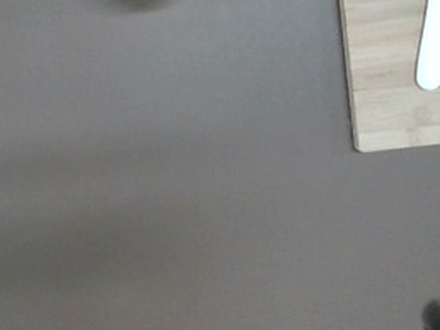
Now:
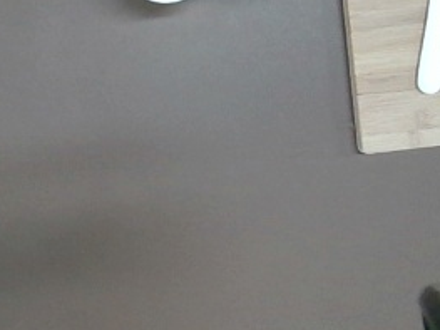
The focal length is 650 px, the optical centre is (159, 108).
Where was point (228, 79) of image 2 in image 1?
[219, 75]
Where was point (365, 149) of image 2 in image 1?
[362, 148]
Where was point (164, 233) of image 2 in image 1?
[154, 233]
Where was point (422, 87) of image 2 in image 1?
[421, 83]
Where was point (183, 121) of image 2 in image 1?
[173, 118]
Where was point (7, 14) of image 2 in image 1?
out of view
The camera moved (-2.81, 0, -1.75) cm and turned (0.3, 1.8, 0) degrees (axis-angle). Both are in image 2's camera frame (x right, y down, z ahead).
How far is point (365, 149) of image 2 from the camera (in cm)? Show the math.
In image 1: (362, 148)
Lens distortion: small
Corrected for the turn = (362, 148) rotated by (-0.3, -1.8, 0) degrees = (340, 151)
Disparity in x = 340 - 365 = -25 px
Pixels from centre = 340 - 159 = 181 px
Depth = (focal length * move right - pixels from centre * move ahead) / disparity = (650 * (-2.81) - 181 * (-1.75)) / (-25) = (-1826.5 - (-316.75)) / (-25) = -1509.75 / (-25) = 60.4 cm
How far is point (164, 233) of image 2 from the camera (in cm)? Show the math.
In image 1: (154, 233)
Lens distortion: small
Corrected for the turn = (154, 233) rotated by (-0.3, -1.8, 0) degrees = (134, 237)
Disparity in x = 134 - 164 = -30 px
Pixels from centre = 134 - 159 = -25 px
Depth = (focal length * move right - pixels from centre * move ahead) / disparity = (650 * (-2.81) - (-25) * (-1.75)) / (-30) = (-1826.5 - 43.75) / (-30) = -1870.25 / (-30) = 62.3 cm
